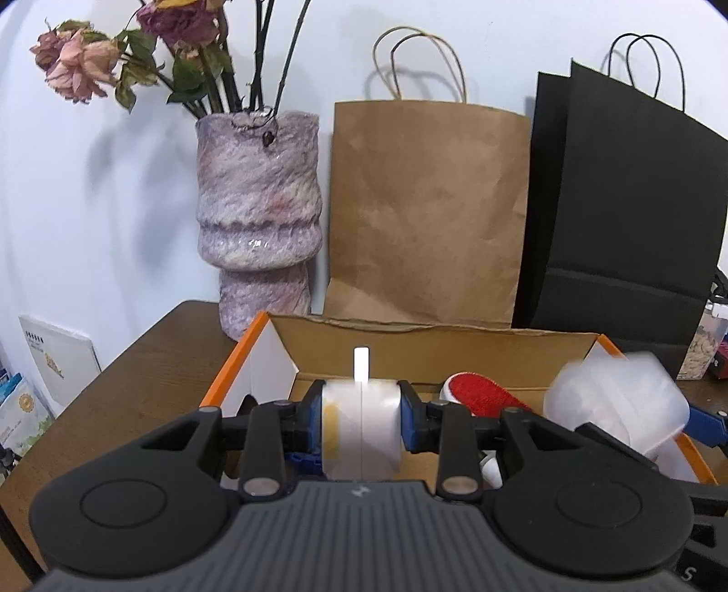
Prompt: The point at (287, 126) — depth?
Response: Roughly 259 mm

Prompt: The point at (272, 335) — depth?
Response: Roughly 280 mm

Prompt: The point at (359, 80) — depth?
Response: Roughly 323 mm

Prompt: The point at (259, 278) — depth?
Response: Roughly 323 mm

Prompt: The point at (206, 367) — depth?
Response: Roughly 315 mm

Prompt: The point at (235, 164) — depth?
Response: Roughly 257 mm

